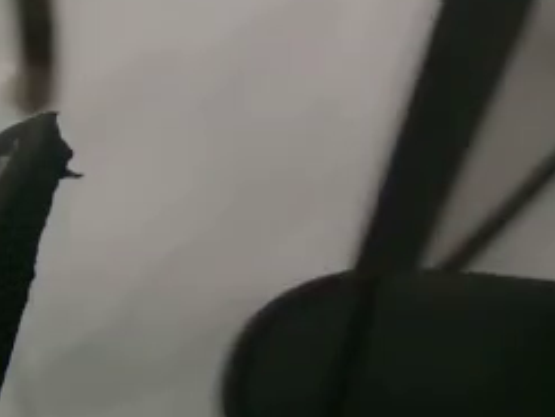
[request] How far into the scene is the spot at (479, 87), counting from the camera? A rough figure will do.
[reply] approximately 49 centimetres
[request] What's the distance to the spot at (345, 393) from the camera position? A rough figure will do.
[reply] approximately 28 centimetres
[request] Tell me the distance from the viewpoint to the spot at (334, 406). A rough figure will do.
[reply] approximately 28 centimetres
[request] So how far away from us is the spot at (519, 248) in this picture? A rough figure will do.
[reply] approximately 90 centimetres
